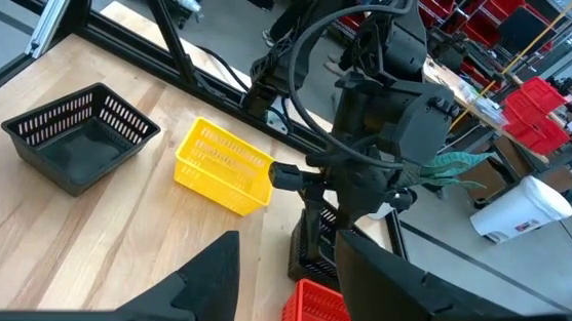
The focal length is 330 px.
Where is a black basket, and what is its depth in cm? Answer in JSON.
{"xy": [83, 132], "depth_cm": 46.9}
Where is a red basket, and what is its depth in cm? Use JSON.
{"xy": [535, 101], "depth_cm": 235.3}
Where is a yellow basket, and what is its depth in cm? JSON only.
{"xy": [223, 165], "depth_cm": 57.1}
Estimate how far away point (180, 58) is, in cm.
60.1
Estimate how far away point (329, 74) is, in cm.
347.1
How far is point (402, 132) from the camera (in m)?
0.31
